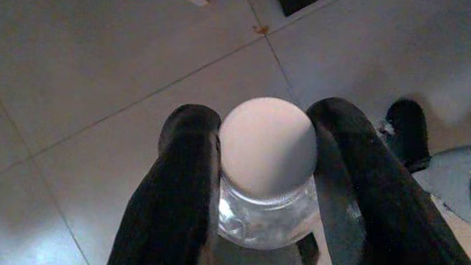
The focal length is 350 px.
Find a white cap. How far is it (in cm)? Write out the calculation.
Location: (268, 142)
Opposite edges: (268, 98), (268, 199)
Apparent span = 199 − 98 = 101 px
Physical span ≈ 2.6 cm
Depth = focal length × physical span / apparent span = 350 × 2.6 / 101 = 9.0 cm
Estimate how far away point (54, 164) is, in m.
0.712
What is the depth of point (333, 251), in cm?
8.0
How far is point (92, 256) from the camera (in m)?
0.728
